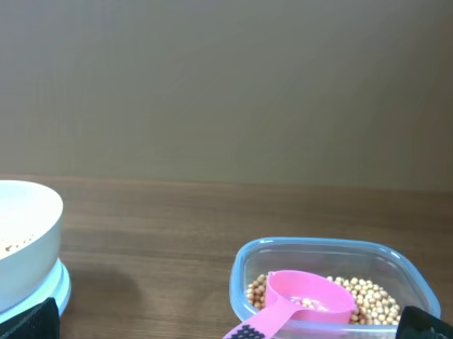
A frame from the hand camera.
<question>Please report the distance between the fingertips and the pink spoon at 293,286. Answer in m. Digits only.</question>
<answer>0.241</answer>
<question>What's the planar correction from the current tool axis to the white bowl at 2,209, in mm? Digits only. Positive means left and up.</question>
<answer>244, -99</answer>
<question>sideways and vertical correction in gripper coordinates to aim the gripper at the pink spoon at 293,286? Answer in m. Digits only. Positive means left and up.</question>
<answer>-0.058, -0.141</answer>
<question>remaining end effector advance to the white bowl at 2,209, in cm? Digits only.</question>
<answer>25.8</answer>
